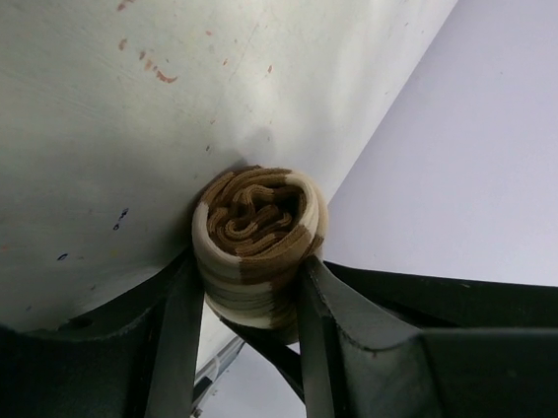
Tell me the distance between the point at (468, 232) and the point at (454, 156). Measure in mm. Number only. 108
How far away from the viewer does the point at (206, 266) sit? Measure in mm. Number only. 118
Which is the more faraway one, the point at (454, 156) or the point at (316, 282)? point at (454, 156)
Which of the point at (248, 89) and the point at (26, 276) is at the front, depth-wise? point at (26, 276)
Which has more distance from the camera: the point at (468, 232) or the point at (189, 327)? point at (468, 232)
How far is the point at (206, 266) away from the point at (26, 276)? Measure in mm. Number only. 52
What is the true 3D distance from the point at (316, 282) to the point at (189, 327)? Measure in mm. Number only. 40
